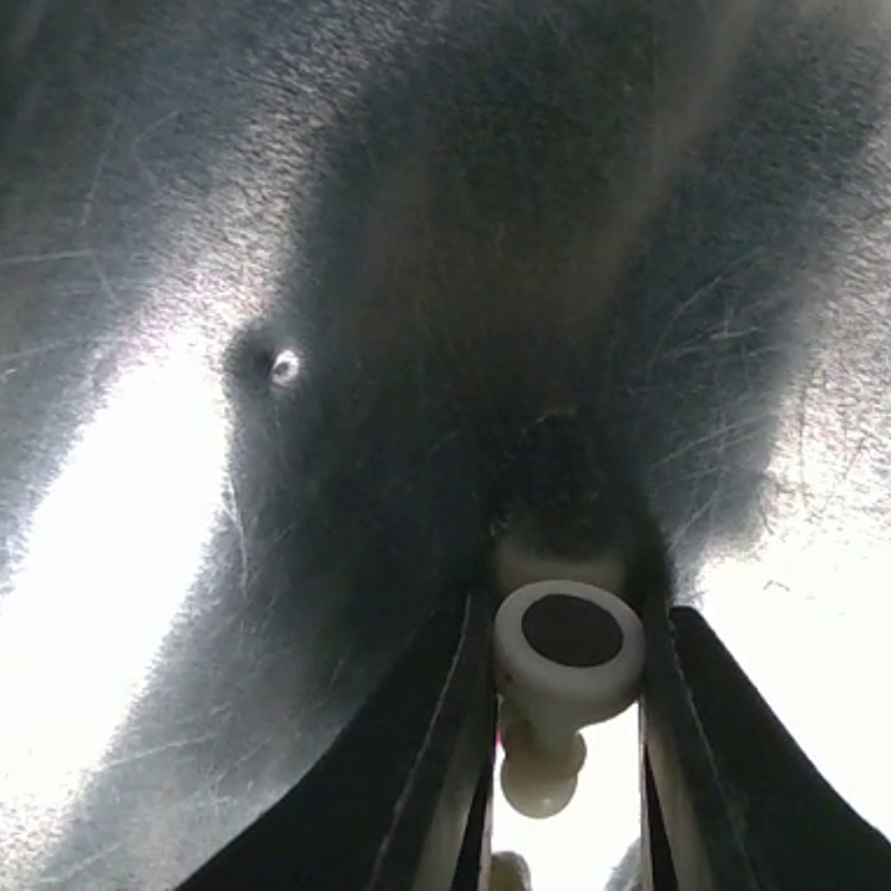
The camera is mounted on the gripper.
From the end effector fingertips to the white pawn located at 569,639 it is 0.4 inches.
